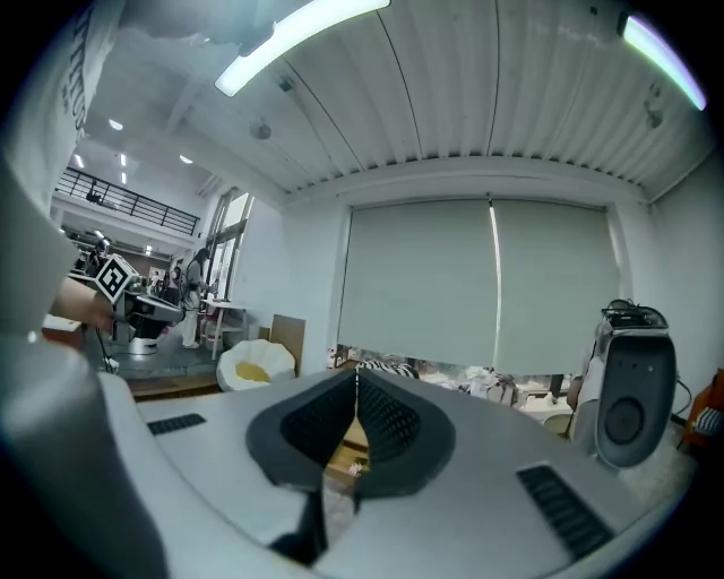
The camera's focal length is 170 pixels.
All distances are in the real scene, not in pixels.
The distance separating point (229, 236) and point (423, 137) is roughly 5.1 metres.
The camera is separated from point (456, 282) by 1.6 metres.
The camera depth at point (386, 353) is 1.8 metres.
The camera is separated from point (260, 179) by 2.0 metres.
In camera coordinates, point (423, 137) has a depth of 1.3 metres.
As the crow flies, point (234, 234) to point (456, 282) is 5.0 metres.
From the lens, point (229, 236) is about 4.0 metres away.
